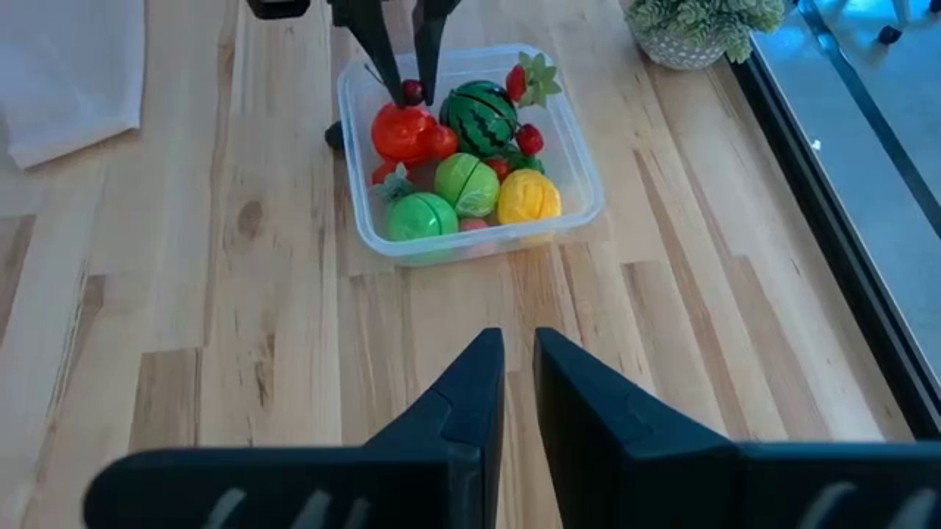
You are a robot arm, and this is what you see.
Edge to edge, the striped watermelon located at (478, 110) spans 2.1 inches.
The distance from the striped watermelon located at (478, 110) to the produce located at (531, 203) is 3.4 inches.
The span of the produce located at (531, 203) from edge to edge is 1.8 inches.
distance from the red tomato located at (400, 124) to the strawberry located at (531, 144) is roughly 4.3 inches
From the lens, the striped watermelon located at (478, 110) is about 15.0 inches away.
